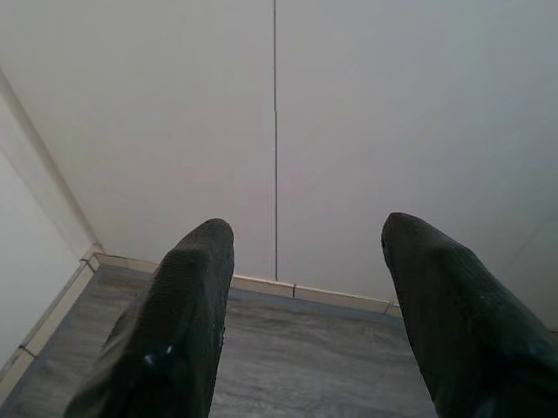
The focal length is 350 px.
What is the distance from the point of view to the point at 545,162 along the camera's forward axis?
43.2 cm

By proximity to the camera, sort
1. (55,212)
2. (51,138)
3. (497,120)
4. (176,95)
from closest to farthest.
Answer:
(497,120)
(176,95)
(51,138)
(55,212)

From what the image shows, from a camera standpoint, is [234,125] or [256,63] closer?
[256,63]

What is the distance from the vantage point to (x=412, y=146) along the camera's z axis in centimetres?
45.9

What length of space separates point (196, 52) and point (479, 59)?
1.034ft

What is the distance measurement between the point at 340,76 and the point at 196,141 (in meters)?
0.232

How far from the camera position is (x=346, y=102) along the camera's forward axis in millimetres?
435

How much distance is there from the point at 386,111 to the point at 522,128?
0.508ft

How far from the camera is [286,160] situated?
20.52 inches

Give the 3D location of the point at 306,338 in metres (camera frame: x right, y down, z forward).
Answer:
(0.060, 0.286, 0.747)

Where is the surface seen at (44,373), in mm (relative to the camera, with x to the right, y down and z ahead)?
(-458, 333, 690)

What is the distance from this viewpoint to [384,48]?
0.380 metres

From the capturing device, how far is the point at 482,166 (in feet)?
1.498

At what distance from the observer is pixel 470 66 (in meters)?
0.372

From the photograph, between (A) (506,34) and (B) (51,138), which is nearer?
(A) (506,34)

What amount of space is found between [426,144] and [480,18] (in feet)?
0.503

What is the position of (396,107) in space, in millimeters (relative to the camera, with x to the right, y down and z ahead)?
(142, -116, 425)

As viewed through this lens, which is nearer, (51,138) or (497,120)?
(497,120)

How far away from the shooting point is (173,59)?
439 millimetres

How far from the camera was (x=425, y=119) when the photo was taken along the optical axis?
427 mm

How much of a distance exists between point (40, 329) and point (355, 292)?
2.123 feet

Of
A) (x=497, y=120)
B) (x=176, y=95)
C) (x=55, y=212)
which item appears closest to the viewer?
(x=497, y=120)

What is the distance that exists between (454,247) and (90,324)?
2.819 ft
